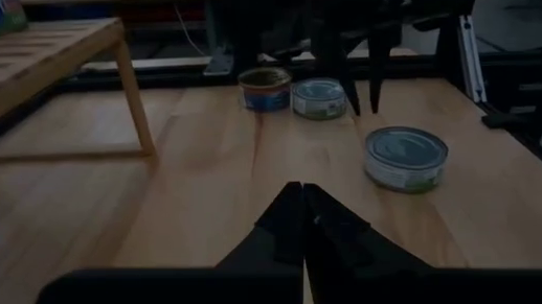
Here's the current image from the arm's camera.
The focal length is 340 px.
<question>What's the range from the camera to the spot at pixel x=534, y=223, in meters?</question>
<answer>Its depth is about 0.303 m.</answer>
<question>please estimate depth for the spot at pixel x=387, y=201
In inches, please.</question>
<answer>It's roughly 13.4 in from the lens.</answer>
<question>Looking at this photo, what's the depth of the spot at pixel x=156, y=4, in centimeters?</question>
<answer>Roughly 330.1 cm.</answer>
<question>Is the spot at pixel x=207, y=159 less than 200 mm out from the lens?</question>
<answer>no</answer>
